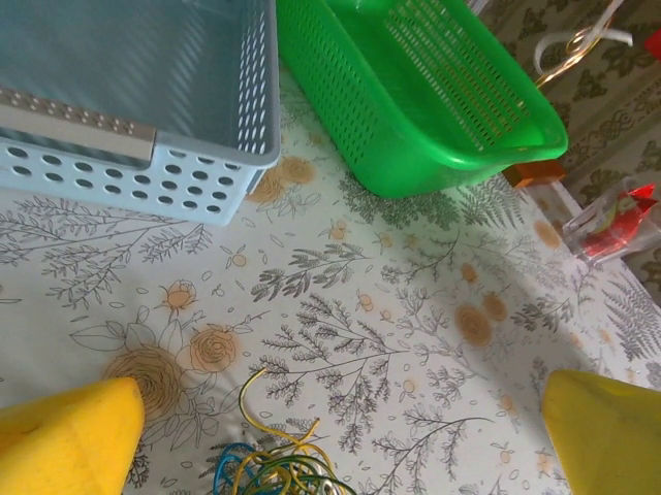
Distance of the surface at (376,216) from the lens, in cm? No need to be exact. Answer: Around 36 cm.
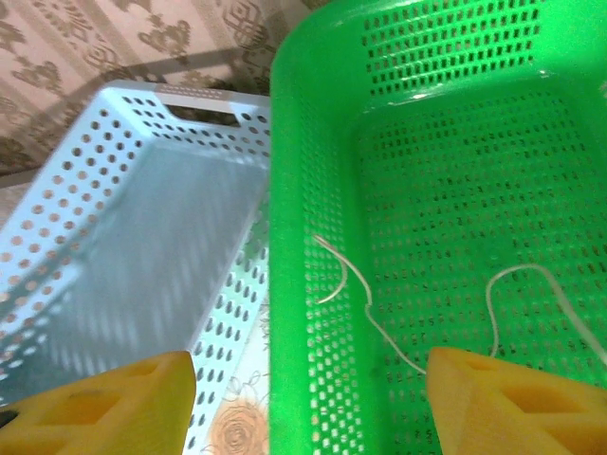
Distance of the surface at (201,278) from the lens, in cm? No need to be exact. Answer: Around 32 cm.
